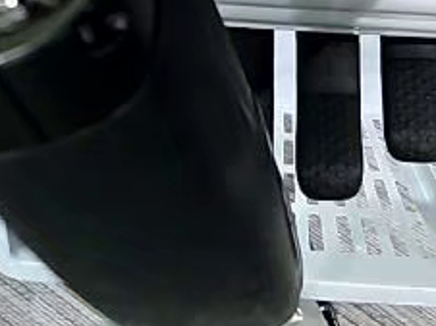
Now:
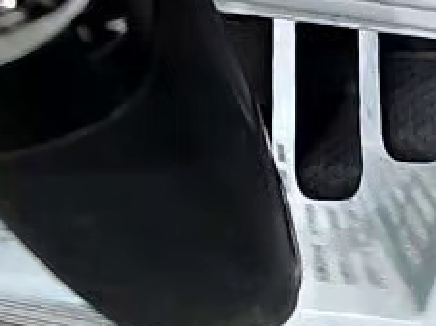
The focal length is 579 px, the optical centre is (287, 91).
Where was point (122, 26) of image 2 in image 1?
on the gripper
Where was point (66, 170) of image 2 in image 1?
on the gripper
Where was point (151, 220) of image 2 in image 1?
on the gripper
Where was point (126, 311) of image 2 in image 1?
on the gripper
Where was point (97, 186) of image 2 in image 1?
on the gripper
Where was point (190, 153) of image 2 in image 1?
on the gripper
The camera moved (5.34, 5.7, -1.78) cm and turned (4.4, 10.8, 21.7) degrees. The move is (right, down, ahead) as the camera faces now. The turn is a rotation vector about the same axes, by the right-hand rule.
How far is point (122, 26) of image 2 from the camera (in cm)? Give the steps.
Match in image 1: it moves with the camera, so can't triangulate
Depth by eye ≈ 5.5 cm
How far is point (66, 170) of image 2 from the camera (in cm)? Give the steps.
Match in image 1: it moves with the camera, so can't triangulate
Depth by eye ≈ 6.0 cm
